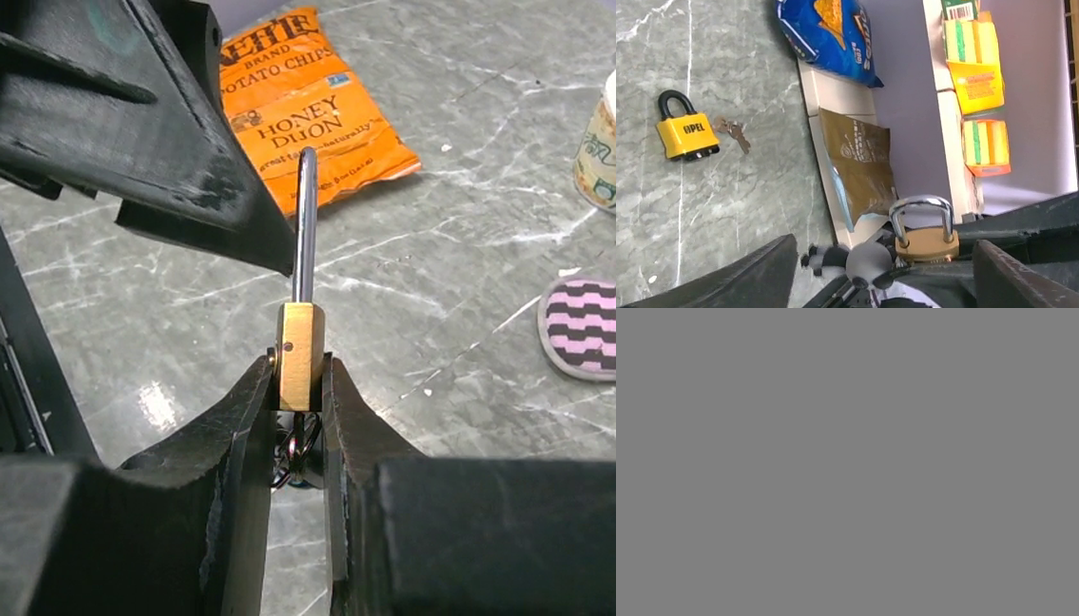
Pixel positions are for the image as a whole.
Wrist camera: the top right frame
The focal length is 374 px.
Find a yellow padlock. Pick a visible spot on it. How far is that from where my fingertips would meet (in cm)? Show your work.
Where the fingertips would meet: pixel (884, 245), depth ≈ 14.9 cm
Yellow padlock: pixel (685, 134), depth ≈ 35.3 cm
Ahead = object depth - fingertip depth = 35.3 - 14.9 = 20.4 cm
Right of the fingertips ≈ -19.8 cm
Down from the fingertips ≈ -8.1 cm
Straight-line distance = √(ahead² + right² + down²) = √(20.4² + (-19.8)² + (-8.1)²) = 29.6 cm
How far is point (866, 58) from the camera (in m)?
0.67
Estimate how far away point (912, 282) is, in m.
0.19
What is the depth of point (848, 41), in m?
0.61
